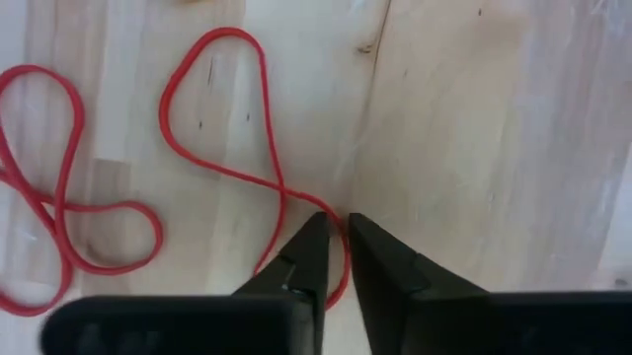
**Checking: how far is point (x=373, y=79) from my camera right now? I need it in centimetres. Digits only.**
9.8

**What's the range from the camera to point (x=463, y=283)? I need it in centimetres. Digits only.**
6.4

**Tell me the distance between the camera and point (x=215, y=102). I need it in centimetres. Digits only.**
9.8

**Tell me if point (x=457, y=177) is nearer to the camera than 7 cm. Answer yes or no.**
no

**Identify whichever of point (x=386, y=256) and point (x=457, y=325) lies farther from the camera.**
point (x=386, y=256)

**From the viewpoint of this shot, is point (x=508, y=139) under 20 cm away? Answer yes or no.**
yes

